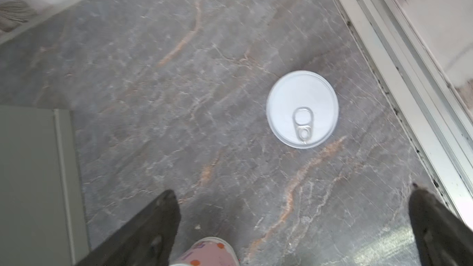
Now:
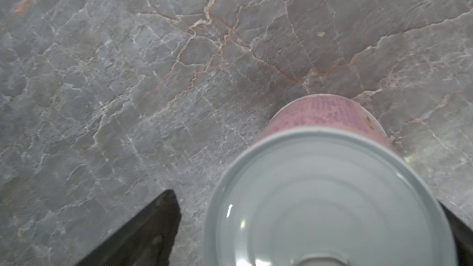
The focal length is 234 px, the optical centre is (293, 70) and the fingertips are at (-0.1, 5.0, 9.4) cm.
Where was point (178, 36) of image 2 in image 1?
[233, 66]
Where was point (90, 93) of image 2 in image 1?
[192, 94]
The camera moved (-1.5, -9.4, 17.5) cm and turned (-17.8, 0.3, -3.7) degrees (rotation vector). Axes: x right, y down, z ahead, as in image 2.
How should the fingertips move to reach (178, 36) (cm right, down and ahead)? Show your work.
Same point in image 1: (233, 66)
Lens distortion: small
With the camera's turn undone = (233, 66) rotated by (17.8, -0.3, 3.7) degrees = (231, -14)
Disparity in x = 231 - 178 = 53 px
Pixels from centre = 231 - 293 = -62 px
Depth = (focal length × move right - pixels from centre × move ahead) / disparity = (234 × (-1.5) - (-62) × 17.5) / 53 = (-351 - (-1085)) / 53 = 734 / 53 = 13.8 cm
Right of the camera = (x - centre x) × depth / focal length = (178 - 293) × 13.8 / 234 = -6.8 cm
Down from the camera = (y - centre y) × depth / focal length = (36 - 70) × 13.8 / 234 = -2.0 cm
Offset = (right, down, depth) - fingertips = (-6.8, -2.0, 13.8) - (-0.1, 5.0, 9.4) = (-6.7, -7.0, 4.4) cm
Between the fingers? no
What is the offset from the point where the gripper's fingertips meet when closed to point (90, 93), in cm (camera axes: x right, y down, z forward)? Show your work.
Same point in image 1: (192, 94)
Lens distortion: small
With the camera's turn undone = (192, 94) rotated by (17.8, -0.3, 3.7) degrees = (189, 14)
Disparity in x = 189 - 90 = 99 px
Pixels from centre = 189 - 293 = -104 px
Depth = (focal length × move right - pixels from centre × move ahead) / disparity = (234 × (-1.5) - (-104) × 17.5) / 99 = (-351 - (-1820)) / 99 = 1469 / 99 = 14.8 cm
Right of the camera = (x - centre x) × depth / focal length = (90 - 293) × 14.8 / 234 = -12.8 cm
Down from the camera = (y - centre y) × depth / focal length = (93 - 70) × 14.8 / 234 = 1.5 cm
Offset = (right, down, depth) - fingertips = (-12.8, 1.5, 14.8) - (-0.1, 5.0, 9.4) = (-12.7, -3.5, 5.4) cm
Between the fingers? no
